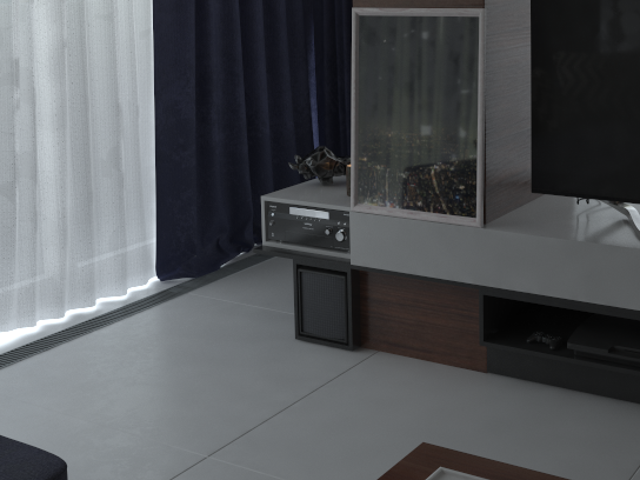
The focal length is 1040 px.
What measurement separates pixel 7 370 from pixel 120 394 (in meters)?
0.50

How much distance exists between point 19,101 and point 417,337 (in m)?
1.66

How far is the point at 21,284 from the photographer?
4041mm

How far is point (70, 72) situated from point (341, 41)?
161 centimetres

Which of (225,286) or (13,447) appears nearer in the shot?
(13,447)

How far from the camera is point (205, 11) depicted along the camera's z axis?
15.1 ft

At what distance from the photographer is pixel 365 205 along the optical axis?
359 centimetres

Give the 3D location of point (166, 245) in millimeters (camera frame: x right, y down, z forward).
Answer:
(-669, 17, 4655)

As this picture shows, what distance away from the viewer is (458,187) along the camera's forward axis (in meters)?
3.37

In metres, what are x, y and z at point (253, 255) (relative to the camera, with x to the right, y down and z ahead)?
(-0.31, 0.07, 4.98)

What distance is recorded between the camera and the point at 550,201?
366 centimetres

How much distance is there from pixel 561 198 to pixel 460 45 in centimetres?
77

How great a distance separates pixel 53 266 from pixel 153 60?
3.09ft

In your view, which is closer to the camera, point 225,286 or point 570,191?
point 570,191

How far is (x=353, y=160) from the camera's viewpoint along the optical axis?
3572 mm

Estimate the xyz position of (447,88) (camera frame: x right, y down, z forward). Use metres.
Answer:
(0.41, -0.49, 3.32)

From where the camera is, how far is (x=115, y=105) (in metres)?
4.23

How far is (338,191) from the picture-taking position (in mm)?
3940

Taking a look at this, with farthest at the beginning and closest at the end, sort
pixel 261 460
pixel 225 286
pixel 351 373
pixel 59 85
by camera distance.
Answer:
pixel 225 286 > pixel 59 85 > pixel 351 373 > pixel 261 460

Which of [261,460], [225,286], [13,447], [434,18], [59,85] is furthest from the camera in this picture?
[225,286]

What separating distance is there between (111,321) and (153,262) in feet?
1.74

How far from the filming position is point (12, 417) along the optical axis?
3353 millimetres

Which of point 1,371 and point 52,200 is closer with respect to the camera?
point 1,371
